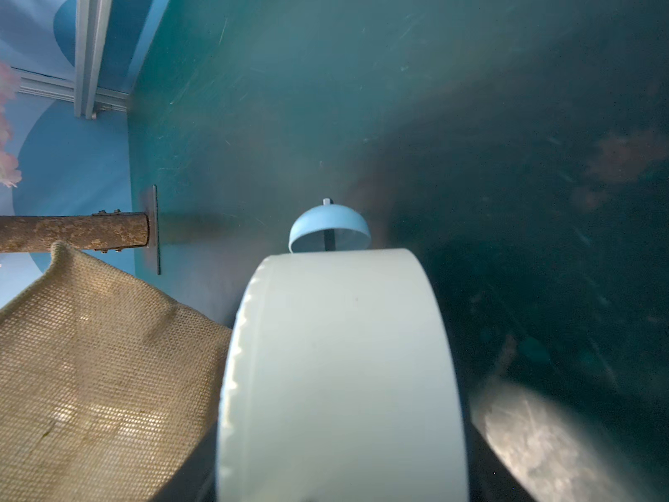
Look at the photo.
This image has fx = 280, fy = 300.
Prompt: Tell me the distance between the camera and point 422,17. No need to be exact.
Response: 12 cm

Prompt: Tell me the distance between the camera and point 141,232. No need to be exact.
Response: 50 cm

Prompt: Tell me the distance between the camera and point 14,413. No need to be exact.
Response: 16 cm

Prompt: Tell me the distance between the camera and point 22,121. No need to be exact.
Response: 57 cm

